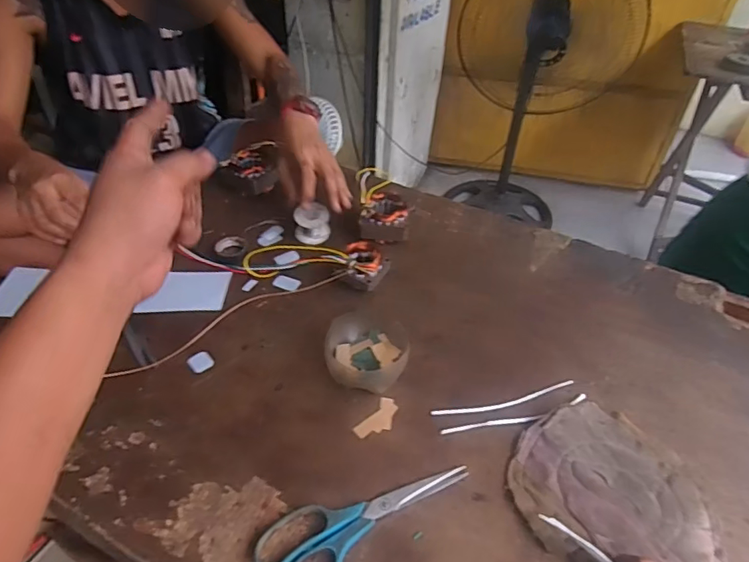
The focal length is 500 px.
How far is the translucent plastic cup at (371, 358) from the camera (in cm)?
57.0
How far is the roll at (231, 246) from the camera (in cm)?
73.0
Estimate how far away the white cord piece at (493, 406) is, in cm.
55.1
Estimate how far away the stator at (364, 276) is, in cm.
67.5
